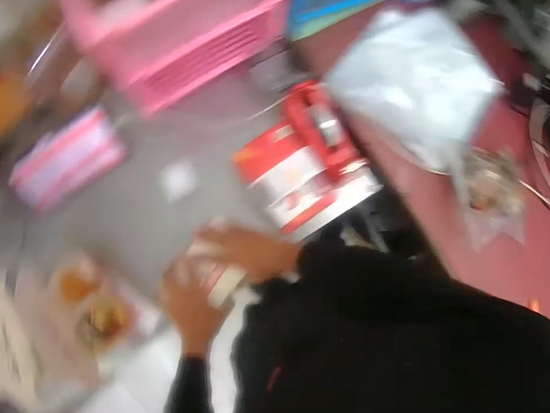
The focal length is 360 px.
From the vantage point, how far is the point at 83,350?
1.995 feet

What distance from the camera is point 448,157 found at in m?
0.638

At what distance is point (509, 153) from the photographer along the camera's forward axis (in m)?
0.625

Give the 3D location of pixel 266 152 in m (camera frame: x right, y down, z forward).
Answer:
(-0.017, -0.100, 0.662)

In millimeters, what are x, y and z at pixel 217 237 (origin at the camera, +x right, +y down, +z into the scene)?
(-104, 54, 630)

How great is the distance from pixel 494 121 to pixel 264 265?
1.899 feet

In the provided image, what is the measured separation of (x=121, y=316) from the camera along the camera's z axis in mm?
652

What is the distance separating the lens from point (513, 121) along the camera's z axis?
2.225 ft

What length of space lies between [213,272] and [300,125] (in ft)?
1.006

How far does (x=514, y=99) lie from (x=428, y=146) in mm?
288

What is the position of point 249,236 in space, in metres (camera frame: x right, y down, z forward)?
(-0.047, 0.054, 0.646)

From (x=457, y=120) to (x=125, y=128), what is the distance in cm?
66.2

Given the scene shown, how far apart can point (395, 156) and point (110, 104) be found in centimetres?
57.7

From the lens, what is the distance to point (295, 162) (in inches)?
25.42

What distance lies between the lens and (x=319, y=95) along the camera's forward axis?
0.635 metres

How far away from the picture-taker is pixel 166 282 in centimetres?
61.3

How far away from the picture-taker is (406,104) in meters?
0.679
